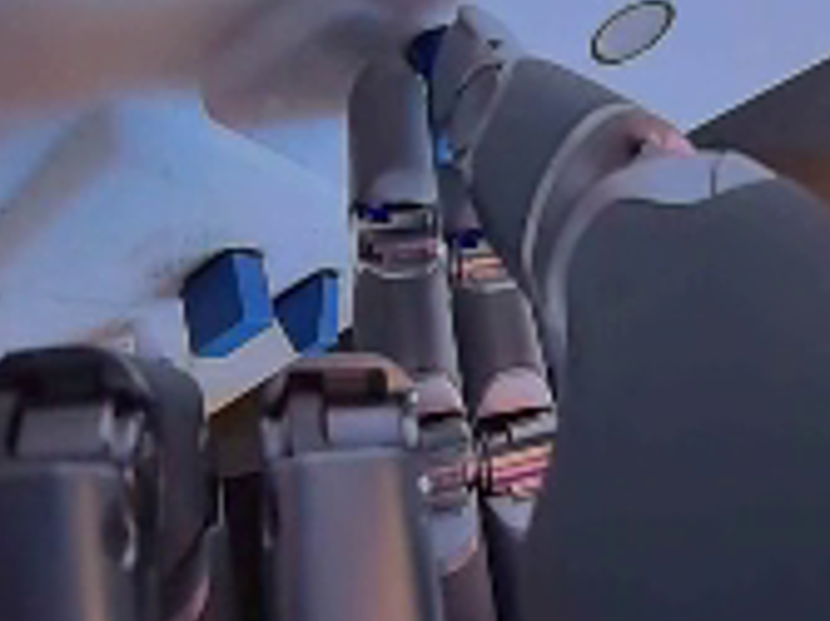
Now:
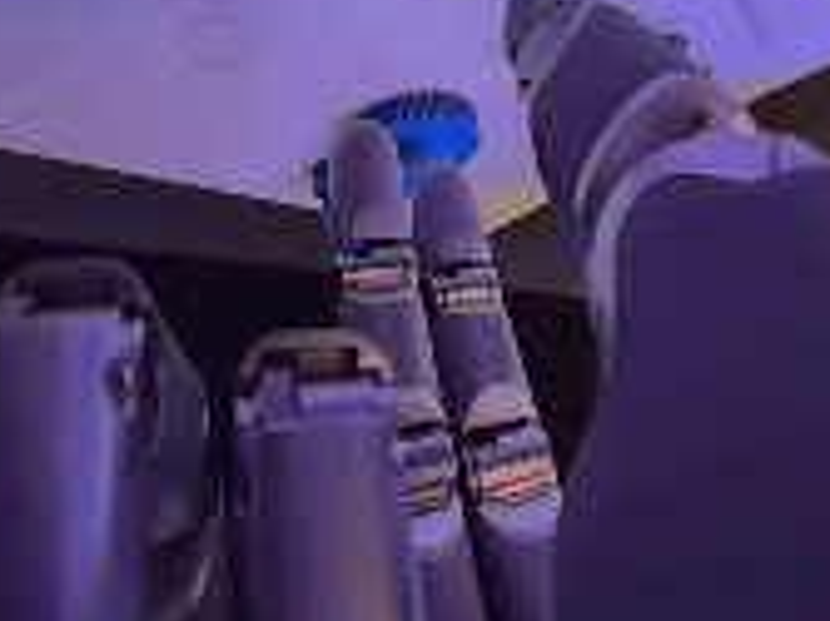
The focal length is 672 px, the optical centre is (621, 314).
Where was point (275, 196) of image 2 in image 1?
out of view
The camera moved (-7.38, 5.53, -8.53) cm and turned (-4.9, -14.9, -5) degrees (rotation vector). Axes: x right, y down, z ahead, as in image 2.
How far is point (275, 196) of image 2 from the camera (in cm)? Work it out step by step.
Match in image 1: out of view, so can't triangulate
Depth by eye ~ 28.4 cm
